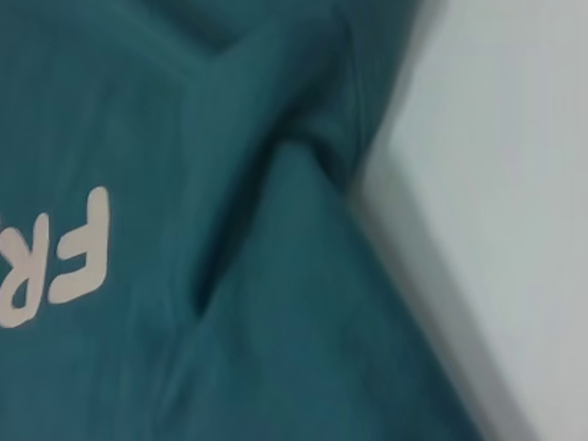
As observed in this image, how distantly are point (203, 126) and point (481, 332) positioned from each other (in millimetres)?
138

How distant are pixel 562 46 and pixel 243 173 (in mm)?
113

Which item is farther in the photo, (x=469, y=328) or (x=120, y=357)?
(x=120, y=357)

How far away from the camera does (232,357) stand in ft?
0.963

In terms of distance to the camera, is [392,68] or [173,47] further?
[173,47]

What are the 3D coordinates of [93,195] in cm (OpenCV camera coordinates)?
(-8.7, -1.1, 37.2)

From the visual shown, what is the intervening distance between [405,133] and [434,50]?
3.0 centimetres

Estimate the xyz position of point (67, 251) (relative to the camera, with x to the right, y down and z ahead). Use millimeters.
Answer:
(-97, 13, 369)

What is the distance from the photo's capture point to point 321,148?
29.7cm

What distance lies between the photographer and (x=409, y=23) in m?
0.302

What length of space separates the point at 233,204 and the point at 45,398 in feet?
0.375

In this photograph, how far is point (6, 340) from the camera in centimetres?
37.1

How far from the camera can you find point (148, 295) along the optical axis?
331mm

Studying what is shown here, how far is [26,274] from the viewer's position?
380 mm

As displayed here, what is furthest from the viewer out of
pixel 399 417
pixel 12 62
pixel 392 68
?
pixel 12 62

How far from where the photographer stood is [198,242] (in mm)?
316

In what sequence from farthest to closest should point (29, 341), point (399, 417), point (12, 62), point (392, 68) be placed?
point (12, 62)
point (29, 341)
point (392, 68)
point (399, 417)

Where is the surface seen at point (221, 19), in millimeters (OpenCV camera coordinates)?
(-30, -84, 359)

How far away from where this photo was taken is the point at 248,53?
32.3cm

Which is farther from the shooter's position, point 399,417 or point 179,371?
point 179,371

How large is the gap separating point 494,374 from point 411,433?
2.9cm

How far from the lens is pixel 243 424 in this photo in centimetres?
28.0

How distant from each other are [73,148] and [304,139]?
0.137m
